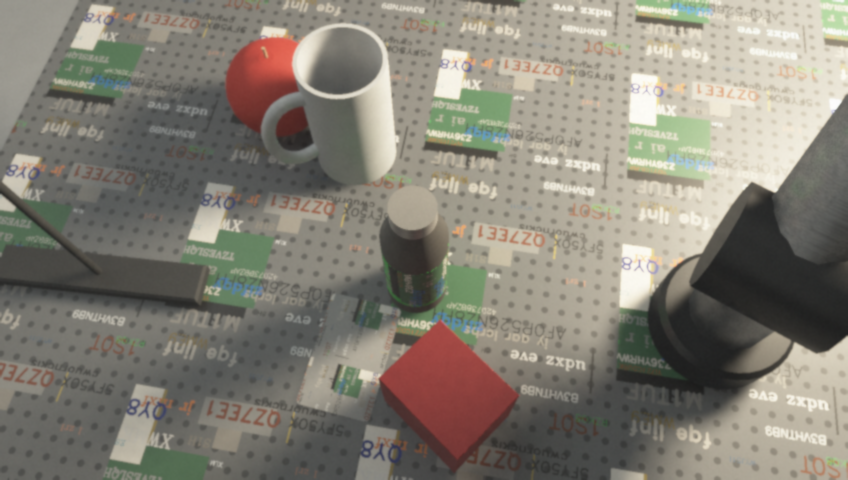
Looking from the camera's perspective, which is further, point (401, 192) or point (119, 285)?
point (119, 285)

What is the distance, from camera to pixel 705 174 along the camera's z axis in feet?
1.817

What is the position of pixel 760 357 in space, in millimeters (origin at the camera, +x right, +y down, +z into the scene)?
(225, 79, 452)

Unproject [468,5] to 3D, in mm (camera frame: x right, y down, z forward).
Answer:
(42, -220, 635)

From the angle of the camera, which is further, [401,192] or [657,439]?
[657,439]

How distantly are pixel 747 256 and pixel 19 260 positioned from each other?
506 mm

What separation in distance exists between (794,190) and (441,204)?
26.1 cm

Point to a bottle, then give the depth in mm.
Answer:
(414,250), 416 mm

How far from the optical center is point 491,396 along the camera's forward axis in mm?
413

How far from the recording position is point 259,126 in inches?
21.05

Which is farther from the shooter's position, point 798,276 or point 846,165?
point 798,276

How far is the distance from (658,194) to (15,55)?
1564 mm

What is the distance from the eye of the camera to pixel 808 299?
0.362m

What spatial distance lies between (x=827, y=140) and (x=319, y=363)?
0.346 m

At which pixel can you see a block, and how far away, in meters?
(447, 395), 0.413 meters

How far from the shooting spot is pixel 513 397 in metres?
0.412

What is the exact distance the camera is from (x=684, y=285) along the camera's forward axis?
0.475 meters

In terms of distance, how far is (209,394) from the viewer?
48.1 centimetres

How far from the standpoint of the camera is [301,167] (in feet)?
1.841
